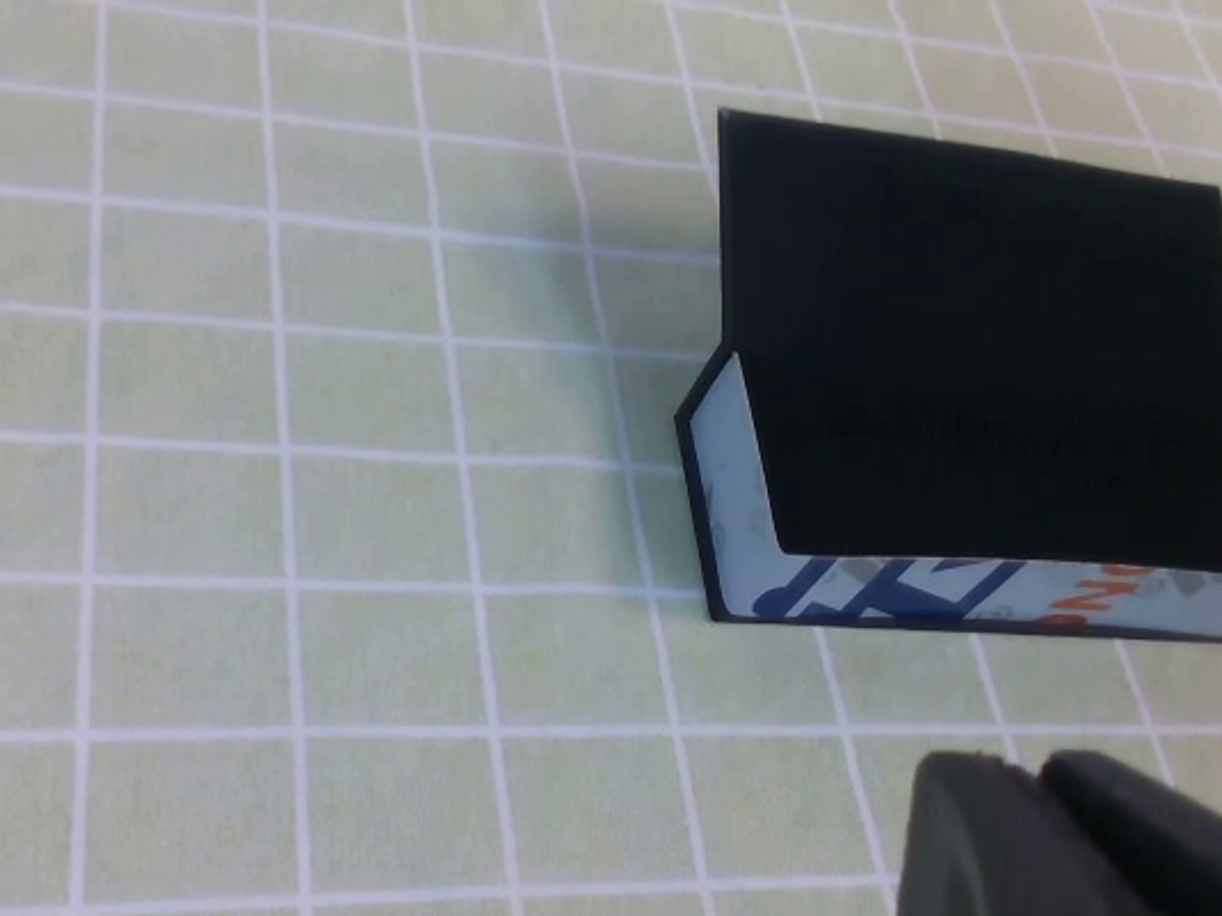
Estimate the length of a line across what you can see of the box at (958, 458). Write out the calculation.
Real size ≈ 13.6 cm
Endpoints: (951, 627), (971, 147)
Size in the image = √((971 − 951)² + (627 − 147)²) = 480 px
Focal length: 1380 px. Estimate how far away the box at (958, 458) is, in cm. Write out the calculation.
Distance from the camera = focal length × real size / size in the image = 1380 × 13.6 / 480 = 39.1 cm
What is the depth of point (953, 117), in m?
0.507
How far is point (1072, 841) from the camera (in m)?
0.095
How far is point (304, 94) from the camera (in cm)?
43.1
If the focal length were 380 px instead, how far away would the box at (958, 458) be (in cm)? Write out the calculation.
Distance from the camera = focal length × real size / size in the image = 380 × 13.6 / 480 = 10.8 cm
